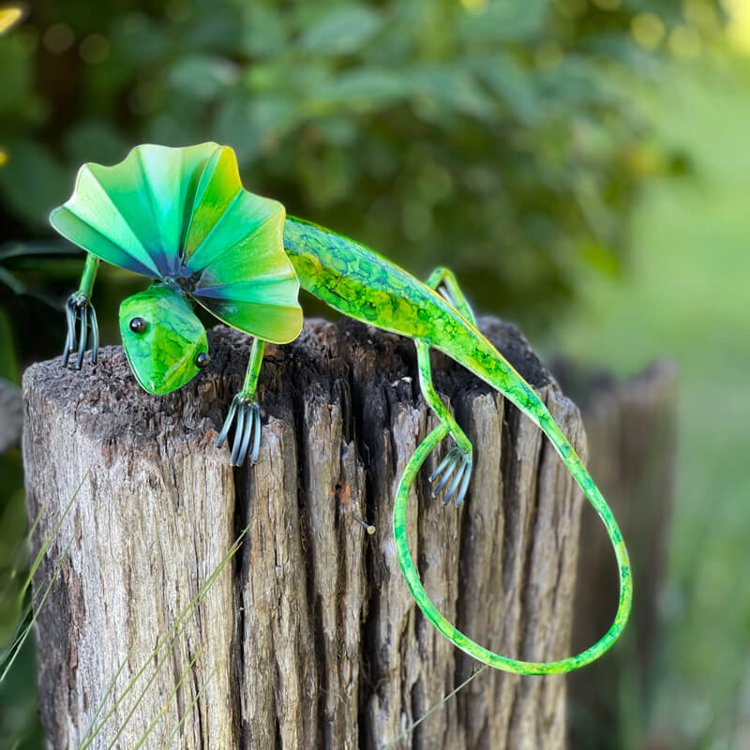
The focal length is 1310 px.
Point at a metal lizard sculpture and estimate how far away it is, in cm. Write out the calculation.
Pixel: (261, 302)
Edge pixels: (82, 171), (631, 578)
Apparent size = sqrt((631 - 82)^2 + (578 - 171)^2) = 683 px
Physical size: about 37.0 cm
Distance from the camera = focal length * physical size / apparent size = 1310 * 37.0 / 683 = 71.0 cm
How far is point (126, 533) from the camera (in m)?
0.692
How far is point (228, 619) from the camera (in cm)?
70.2
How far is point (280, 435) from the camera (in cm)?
69.4
